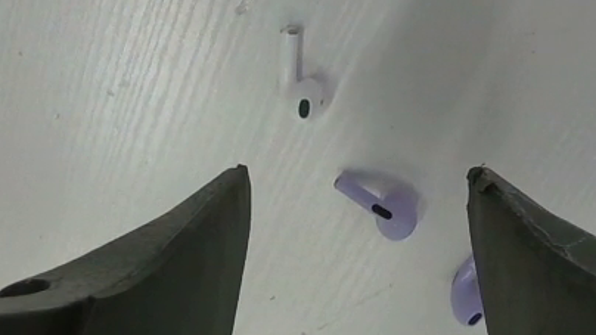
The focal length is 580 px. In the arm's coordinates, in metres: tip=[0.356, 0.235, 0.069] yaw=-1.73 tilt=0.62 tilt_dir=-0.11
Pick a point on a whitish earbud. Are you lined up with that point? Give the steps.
Whitish earbud: at (304, 93)
Going straight down, the gripper lands at: (365, 117)
Error right in the picture ≈ -0.022 m
Error up in the picture ≈ 0.009 m
Picture right, in the arm's axes = (cos(yaw), sin(yaw)) = (cos(-1.73), sin(-1.73)) = (-0.159, -0.987)
Picture up, in the arm's axes = (-sin(yaw), cos(yaw)) = (0.987, -0.159)
Move = error right × picture right + error up × picture up = -0.022 × (-0.159, -0.987) + 0.009 × (0.987, -0.159) = (0.012, 0.020) m
New position = tip + move = (0.356, 0.235) + (0.012, 0.020) = (0.368, 0.255) m
Length of the move = √(0.012² + 0.020²) = 0.023 m
Lined up (within 0.02 m)? 0.023 ≥ 0.02, so no
